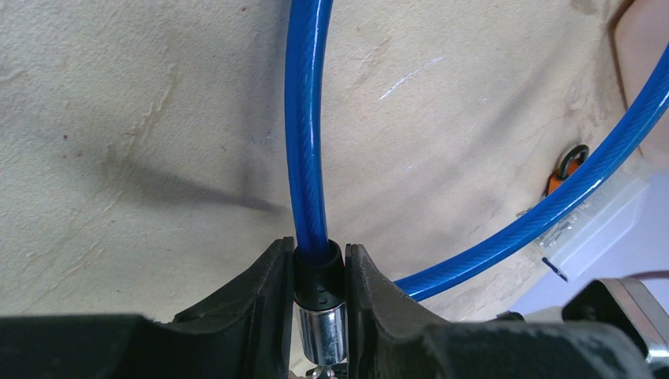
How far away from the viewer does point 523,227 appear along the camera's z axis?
0.16m

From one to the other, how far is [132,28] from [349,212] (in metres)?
0.13

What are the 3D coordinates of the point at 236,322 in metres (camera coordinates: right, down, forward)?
(-0.019, 0.024, 0.063)

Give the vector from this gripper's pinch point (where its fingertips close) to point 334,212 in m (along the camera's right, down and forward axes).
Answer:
(0.005, -0.014, 0.039)

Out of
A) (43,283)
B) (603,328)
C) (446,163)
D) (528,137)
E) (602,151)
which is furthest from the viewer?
(528,137)

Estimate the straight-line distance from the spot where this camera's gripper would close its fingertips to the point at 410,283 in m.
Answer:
0.05

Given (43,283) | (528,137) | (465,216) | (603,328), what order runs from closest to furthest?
(603,328)
(43,283)
(528,137)
(465,216)

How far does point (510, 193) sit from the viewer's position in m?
0.30

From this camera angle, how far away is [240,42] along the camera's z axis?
108mm

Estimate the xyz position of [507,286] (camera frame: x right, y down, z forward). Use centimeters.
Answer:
(26.4, 14.7, 53.0)

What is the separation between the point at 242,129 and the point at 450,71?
0.10m

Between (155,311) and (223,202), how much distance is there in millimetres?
70

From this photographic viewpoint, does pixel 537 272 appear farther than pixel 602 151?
Yes

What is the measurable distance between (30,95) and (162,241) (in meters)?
0.07

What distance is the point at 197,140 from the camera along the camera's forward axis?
121 mm

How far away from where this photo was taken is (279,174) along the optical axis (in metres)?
0.15

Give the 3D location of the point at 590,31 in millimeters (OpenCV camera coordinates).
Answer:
(156, -100, 209)

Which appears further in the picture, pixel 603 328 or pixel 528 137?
pixel 528 137

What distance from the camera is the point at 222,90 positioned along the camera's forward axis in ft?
0.38

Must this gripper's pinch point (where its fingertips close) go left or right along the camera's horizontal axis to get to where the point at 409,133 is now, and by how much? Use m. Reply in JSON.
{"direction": "right", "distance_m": 0.044}

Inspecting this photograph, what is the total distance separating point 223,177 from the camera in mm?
136

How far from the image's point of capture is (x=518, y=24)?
17.1 cm

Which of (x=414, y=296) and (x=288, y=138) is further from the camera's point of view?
(x=414, y=296)

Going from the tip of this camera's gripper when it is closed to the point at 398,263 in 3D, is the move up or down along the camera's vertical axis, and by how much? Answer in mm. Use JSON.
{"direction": "down", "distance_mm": 32}

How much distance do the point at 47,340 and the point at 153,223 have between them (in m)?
0.11

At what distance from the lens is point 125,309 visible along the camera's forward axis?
0.502 ft

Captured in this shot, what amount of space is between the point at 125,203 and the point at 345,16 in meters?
0.10
